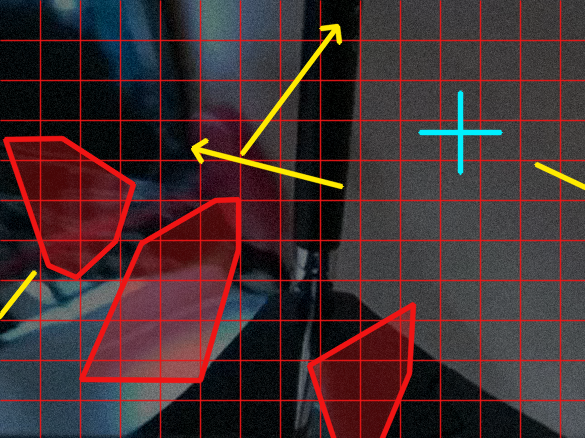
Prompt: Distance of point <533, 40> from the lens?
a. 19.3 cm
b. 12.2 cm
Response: a.

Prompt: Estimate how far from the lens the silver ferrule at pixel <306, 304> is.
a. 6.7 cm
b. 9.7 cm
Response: b.

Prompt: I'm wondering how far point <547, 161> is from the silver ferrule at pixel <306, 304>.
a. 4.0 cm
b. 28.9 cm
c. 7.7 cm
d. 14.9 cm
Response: d.

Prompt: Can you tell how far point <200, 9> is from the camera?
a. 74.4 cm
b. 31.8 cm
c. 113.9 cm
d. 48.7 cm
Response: d.

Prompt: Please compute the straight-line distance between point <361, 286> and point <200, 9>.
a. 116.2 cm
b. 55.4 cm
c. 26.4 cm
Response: c.

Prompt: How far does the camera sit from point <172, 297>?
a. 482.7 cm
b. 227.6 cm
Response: a.

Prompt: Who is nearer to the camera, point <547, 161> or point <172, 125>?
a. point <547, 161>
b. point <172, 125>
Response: a.

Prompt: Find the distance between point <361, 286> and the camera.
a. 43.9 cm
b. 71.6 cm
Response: a.

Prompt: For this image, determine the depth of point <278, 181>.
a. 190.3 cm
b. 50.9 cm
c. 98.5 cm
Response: b.

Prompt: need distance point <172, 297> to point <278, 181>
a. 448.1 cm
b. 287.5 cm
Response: a.

